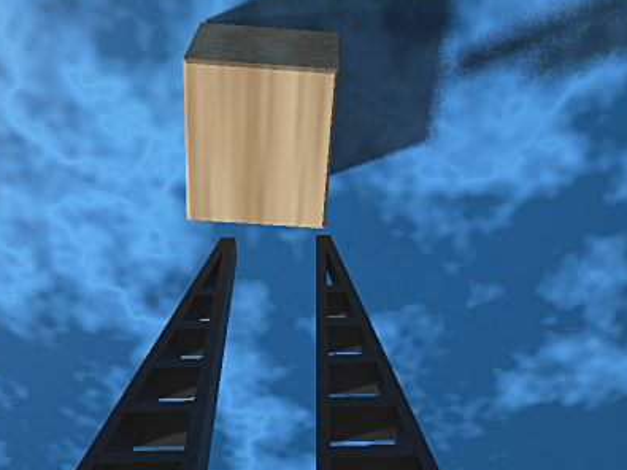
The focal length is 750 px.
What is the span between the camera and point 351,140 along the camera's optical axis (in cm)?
19.4

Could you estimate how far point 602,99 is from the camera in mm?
186

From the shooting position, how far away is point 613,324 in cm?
22.6

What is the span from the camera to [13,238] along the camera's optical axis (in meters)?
0.214

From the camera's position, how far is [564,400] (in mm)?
244

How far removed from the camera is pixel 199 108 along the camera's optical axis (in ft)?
0.532

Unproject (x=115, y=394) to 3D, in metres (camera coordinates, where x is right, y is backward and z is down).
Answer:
(-0.063, -0.246, 0.051)

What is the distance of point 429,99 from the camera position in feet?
0.614

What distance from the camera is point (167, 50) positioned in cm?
18.2

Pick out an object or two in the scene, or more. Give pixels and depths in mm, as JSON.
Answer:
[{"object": "block", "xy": [259, 124], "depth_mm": 164}]
